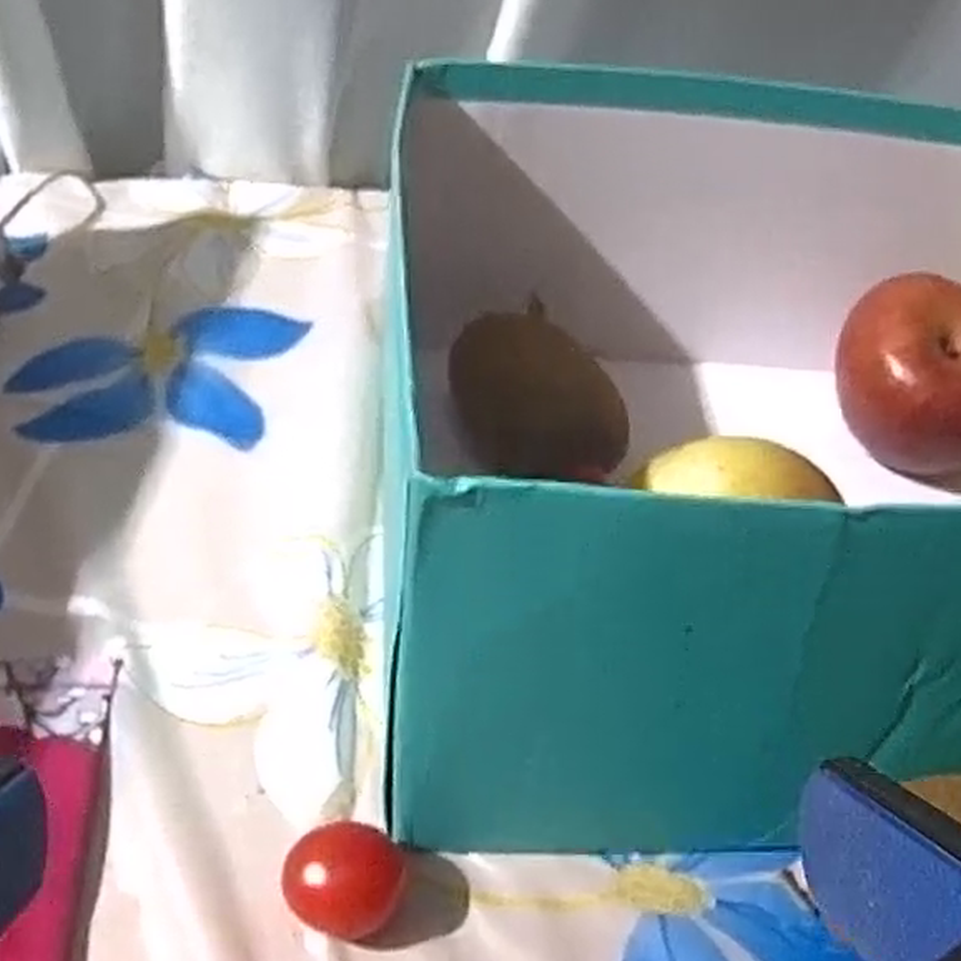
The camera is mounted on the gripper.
<question>Moving the yellow pear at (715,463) the greatest distance sideways to touch a side border, which border, left or right, would it touch?</question>
<answer>Left</answer>
<question>Would a line sliding down from the top of the photo reach the yellow pear before the small red tomato at (346,877)?</question>
<answer>Yes</answer>
<question>In standard pixel coordinates, does the yellow pear have a smaller x-coordinate than the small red tomato at (346,877)?</question>
<answer>No</answer>
